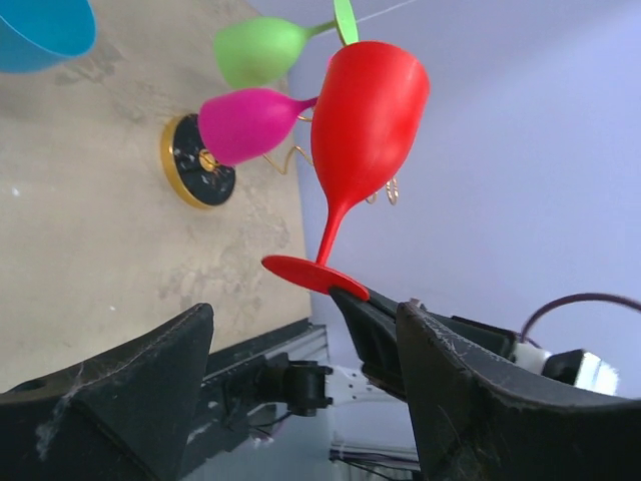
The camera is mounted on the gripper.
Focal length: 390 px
Q: please estimate depth for the surface at <377, 237>
Give it in millimeters. Just the number.
A: 918
Q: What distance separates the surface at <54, 176> from the surface at <582, 204> (millimeters)? Just the number.
A: 855
Q: Distance of the surface at <308, 345> from the lens (millimeters)? Just the number.
A: 910
